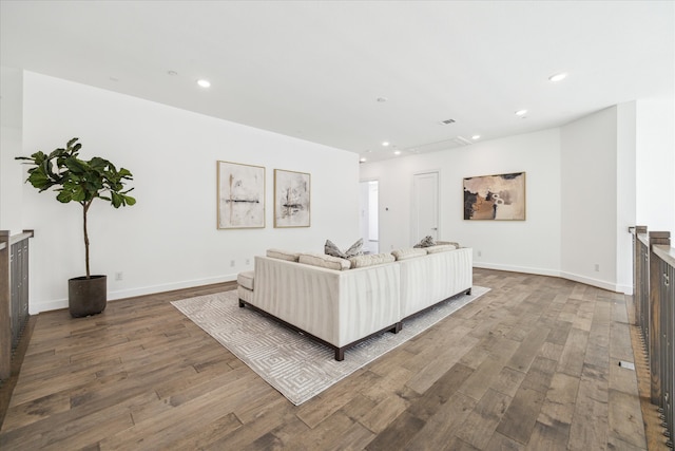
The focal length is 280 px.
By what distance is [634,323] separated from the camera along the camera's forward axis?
3021 millimetres

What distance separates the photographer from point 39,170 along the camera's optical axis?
2941 mm

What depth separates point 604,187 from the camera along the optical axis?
14.7 feet

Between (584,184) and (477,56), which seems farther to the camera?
(584,184)

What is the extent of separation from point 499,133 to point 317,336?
5.47 meters

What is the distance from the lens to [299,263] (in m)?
2.73

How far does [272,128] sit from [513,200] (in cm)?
506

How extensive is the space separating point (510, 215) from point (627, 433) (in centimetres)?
498

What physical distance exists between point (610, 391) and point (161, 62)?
15.9 ft

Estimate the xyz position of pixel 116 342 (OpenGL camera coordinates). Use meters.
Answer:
(-2.05, -1.09, -2.60)

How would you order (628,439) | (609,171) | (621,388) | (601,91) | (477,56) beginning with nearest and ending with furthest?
1. (628,439)
2. (621,388)
3. (477,56)
4. (601,91)
5. (609,171)

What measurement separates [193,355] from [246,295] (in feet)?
3.57

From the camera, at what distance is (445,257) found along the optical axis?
356 cm

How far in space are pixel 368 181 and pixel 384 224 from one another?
4.81ft

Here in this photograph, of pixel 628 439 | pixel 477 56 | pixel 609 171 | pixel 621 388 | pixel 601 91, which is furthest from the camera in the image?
pixel 609 171

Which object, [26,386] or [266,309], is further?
[266,309]

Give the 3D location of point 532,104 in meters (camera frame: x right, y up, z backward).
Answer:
(2.87, 1.79, -4.13)

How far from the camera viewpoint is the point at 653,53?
2.86 meters

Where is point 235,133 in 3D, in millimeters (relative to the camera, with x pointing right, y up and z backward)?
(-1809, 1631, -4977)

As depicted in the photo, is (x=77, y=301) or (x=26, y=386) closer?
(x=26, y=386)

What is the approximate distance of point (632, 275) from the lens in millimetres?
4191

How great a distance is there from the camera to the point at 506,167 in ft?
19.3

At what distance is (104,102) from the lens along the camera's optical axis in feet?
12.3
